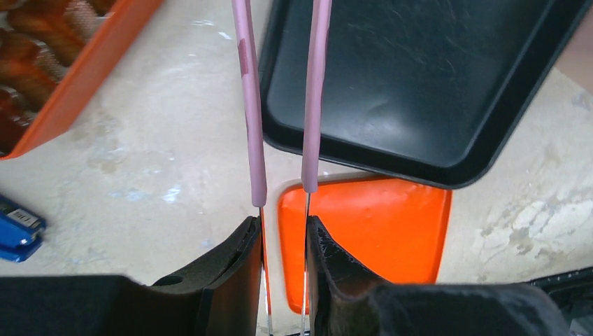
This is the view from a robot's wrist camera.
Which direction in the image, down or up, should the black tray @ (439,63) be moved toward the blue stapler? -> down
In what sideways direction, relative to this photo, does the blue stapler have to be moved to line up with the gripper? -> right
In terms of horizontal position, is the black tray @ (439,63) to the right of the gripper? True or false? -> True.
